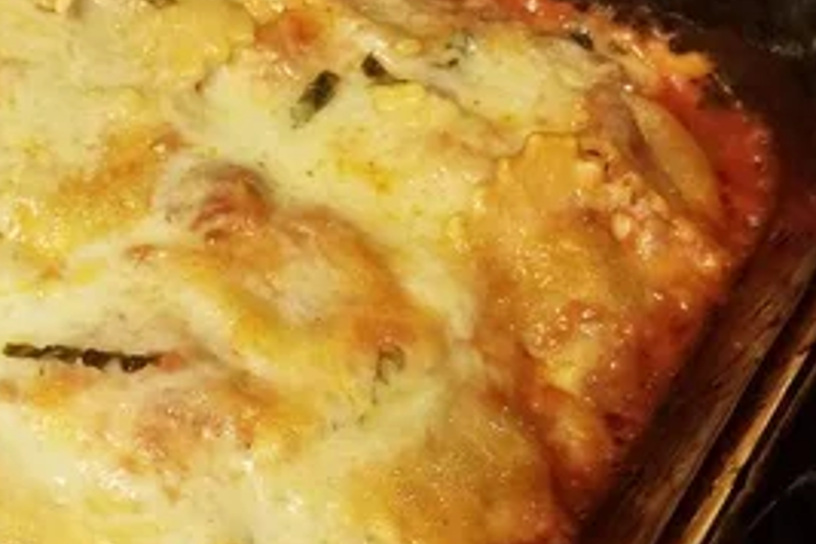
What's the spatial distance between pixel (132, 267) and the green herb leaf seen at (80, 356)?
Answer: 0.02 m.
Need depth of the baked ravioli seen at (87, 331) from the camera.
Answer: 0.45 m.
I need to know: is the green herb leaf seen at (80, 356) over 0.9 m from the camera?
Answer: Nope.
